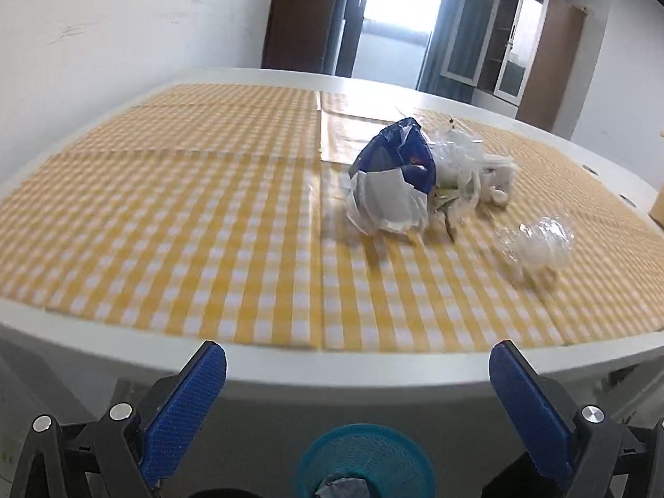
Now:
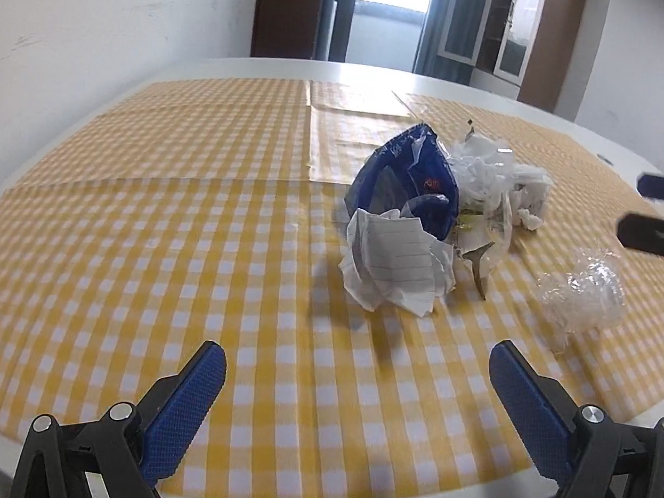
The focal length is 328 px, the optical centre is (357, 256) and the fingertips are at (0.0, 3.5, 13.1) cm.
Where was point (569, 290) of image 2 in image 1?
[522, 236]
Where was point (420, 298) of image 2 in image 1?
[401, 225]
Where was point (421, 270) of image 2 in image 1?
[401, 207]
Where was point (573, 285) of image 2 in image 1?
[525, 232]
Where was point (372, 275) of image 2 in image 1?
[367, 210]
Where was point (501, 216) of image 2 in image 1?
[472, 189]
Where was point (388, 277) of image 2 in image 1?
[378, 212]
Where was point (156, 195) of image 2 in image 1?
[196, 164]
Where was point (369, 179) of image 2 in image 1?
[367, 156]
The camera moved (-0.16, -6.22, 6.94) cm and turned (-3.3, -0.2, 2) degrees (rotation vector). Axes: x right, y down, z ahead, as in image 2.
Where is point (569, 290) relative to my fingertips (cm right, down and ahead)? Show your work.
Match in image 1: (522, 236)
Lens distortion: too large to triangulate
Estimated depth ~ 19.5 cm
Right of the camera ~ 14.9 cm
Down from the camera ~ 2.4 cm
From the fingertips = (right, down, depth) - fingertips = (14.9, 2.4, 19.5) - (0.0, 3.5, 13.1) = (14.9, -1.1, 6.4) cm
Between the fingers? no
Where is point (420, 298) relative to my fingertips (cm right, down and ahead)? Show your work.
Match in image 1: (401, 225)
Lens distortion: small
Without the rotation = (401, 225) rotated by (3.3, 0.2, -2) degrees = (401, 204)
Disparity in y = 204 - 298 = -94 px
Pixels from centre = 204 - 256 = -52 px
Depth = (focal length * move down - pixels from centre * move ahead) / disparity = (328 * (-6.22) - (-52) * 6.94) / (-94) = (-2040.16 - (-360.88)) / (-94) = -1679.28 / (-94) = 17.9 cm
Right of the camera = (x - centre x) * depth / focal length = (420 - 357) * 17.9 / 328 = 3.4 cm
Down from the camera = (y - centre y) * depth / focal length = (298 - 256) * 17.9 / 328 = 2.3 cm
From the fingertips = (right, down, depth) - fingertips = (3.4, 2.3, 17.9) - (0.0, 3.5, 13.1) = (3.4, -1.2, 4.8) cm
Between the fingers? no
